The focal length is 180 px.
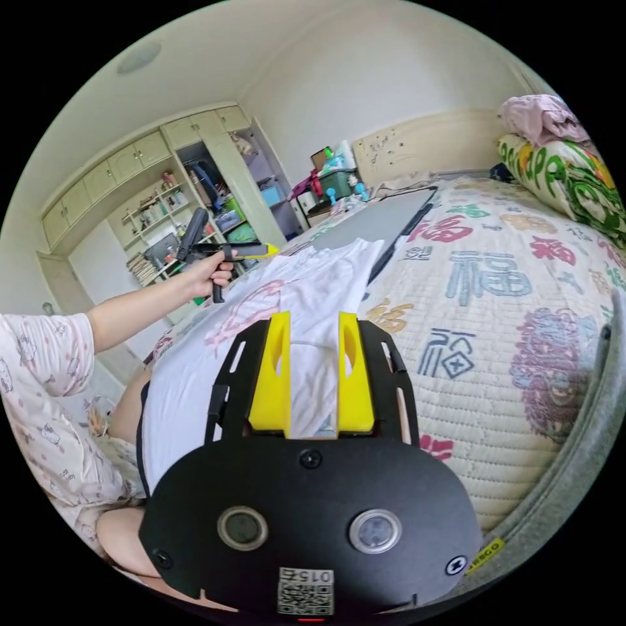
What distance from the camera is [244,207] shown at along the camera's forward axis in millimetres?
2468

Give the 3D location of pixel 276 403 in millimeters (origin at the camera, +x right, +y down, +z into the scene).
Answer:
(-13, 33, 66)

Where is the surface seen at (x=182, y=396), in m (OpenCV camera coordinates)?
(-0.285, 0.173, 0.331)

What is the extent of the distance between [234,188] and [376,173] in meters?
2.075

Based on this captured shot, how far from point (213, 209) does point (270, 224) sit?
3.261 ft

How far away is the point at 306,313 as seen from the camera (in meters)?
0.355

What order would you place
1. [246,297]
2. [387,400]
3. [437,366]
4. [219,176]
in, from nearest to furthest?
1. [387,400]
2. [437,366]
3. [246,297]
4. [219,176]

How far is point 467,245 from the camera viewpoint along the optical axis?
31.3 centimetres

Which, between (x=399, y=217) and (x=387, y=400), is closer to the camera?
(x=387, y=400)

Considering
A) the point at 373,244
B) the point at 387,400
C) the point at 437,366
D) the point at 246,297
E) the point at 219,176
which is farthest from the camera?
the point at 219,176

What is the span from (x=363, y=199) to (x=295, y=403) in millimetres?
1934

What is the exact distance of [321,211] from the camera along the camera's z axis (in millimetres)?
2043

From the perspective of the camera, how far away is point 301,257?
0.679 metres

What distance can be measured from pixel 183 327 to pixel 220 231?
224.0 centimetres

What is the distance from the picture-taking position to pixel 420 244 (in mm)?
401

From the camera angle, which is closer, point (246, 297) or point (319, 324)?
point (319, 324)

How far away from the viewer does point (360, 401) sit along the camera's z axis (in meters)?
0.066

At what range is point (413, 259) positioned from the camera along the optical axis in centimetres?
36.5

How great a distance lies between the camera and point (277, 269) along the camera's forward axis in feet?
2.393

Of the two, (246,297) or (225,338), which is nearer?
(225,338)

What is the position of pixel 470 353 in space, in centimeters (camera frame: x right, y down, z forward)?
(18.6, 3.9, 16.3)

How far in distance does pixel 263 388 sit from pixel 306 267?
1.761 ft

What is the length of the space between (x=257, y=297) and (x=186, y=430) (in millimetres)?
414
